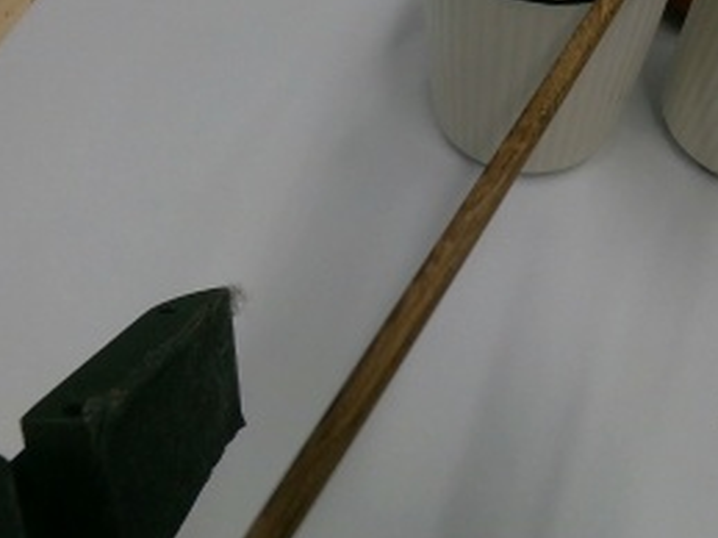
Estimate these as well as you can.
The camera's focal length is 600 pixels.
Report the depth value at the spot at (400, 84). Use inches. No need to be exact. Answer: 11 in
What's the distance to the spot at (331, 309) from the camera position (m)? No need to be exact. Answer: 0.25 m
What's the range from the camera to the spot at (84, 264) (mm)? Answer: 273 mm
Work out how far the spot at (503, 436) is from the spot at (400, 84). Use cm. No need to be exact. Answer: 17 cm
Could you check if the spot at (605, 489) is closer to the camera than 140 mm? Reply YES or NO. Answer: NO
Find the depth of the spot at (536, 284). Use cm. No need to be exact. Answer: 24 cm
